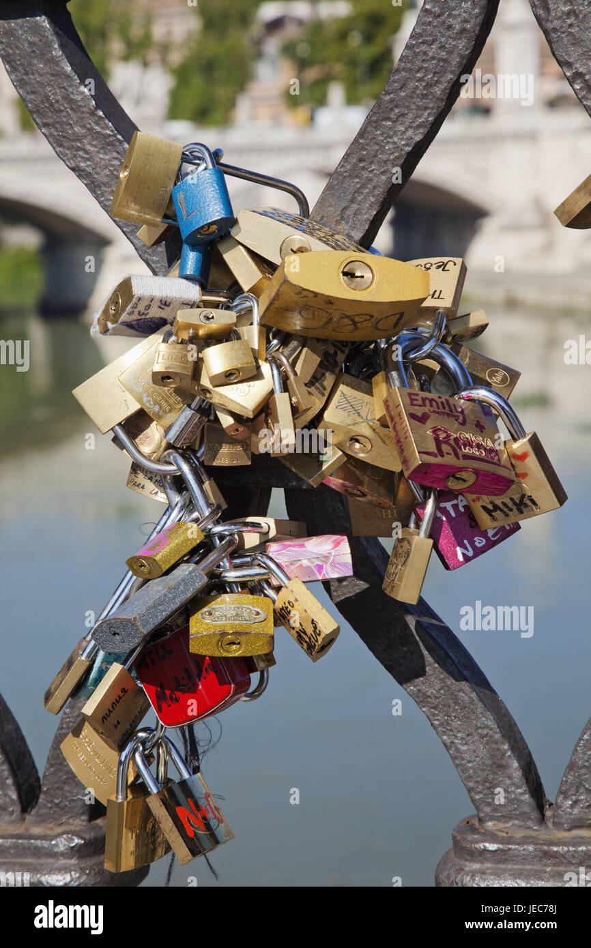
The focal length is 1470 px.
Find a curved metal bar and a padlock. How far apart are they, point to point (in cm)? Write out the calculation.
Curved metal bar: at (433, 674), depth ≈ 64.1 cm
Padlock: at (343, 296), depth ≈ 55.7 cm
Gap across the image ≈ 16.0 cm
Depth gap = 64.1 - 55.7 = 8.4 cm
Total distance = √(gap across the image² + depth gap²) = √(16.0² + 8.4²) = 18.1 cm
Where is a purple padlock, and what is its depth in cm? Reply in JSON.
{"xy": [461, 531], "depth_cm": 62.2}
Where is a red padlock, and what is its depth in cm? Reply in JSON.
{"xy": [189, 680], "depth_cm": 60.9}
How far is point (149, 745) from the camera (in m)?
0.639
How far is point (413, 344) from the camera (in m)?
0.616
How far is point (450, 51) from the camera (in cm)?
59.2
